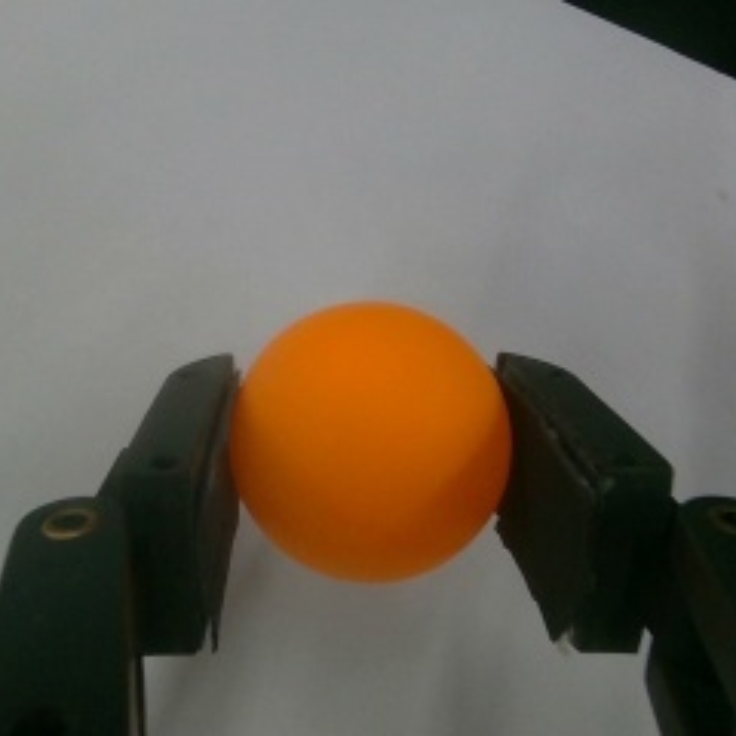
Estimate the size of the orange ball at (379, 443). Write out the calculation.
True size ≈ 3.5 cm
Endpoints: (231, 443), (510, 443)
Size in pixels = 510 - 231 = 279 px
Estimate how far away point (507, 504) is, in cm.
9.0
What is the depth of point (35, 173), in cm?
17.8
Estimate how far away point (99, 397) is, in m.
0.149
